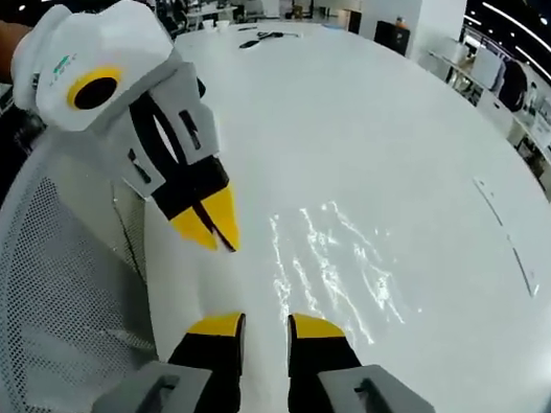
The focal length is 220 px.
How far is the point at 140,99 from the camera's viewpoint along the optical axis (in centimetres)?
10.6

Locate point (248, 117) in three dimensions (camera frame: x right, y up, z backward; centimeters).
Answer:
(-4.8, 16.0, -37.1)

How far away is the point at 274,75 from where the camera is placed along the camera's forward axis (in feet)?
1.624

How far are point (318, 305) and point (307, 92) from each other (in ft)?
1.401

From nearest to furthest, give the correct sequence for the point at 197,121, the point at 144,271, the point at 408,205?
1. the point at 197,121
2. the point at 144,271
3. the point at 408,205

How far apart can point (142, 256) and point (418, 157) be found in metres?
0.463

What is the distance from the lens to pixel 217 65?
549 mm

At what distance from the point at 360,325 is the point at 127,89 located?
261 millimetres

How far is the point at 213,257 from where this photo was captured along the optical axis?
221mm

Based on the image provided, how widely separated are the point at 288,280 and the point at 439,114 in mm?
629

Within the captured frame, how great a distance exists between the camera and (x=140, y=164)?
0.126 meters

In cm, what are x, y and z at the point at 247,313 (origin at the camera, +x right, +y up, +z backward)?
(-2.6, -10.1, -19.1)

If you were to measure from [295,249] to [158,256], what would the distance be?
0.499ft

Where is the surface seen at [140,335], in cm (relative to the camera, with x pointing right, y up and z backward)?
(-14.7, -14.3, -17.9)

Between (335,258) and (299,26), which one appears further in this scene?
(299,26)

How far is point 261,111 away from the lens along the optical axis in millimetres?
385

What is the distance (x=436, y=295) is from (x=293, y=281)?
0.591 feet

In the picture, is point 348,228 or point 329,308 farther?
point 348,228

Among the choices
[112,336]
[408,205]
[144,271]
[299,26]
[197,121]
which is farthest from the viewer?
[299,26]

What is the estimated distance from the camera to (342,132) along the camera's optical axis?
0.356 meters

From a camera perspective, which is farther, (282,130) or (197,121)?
(282,130)

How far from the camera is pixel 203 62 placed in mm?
580

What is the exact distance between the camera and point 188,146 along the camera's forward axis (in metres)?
0.125
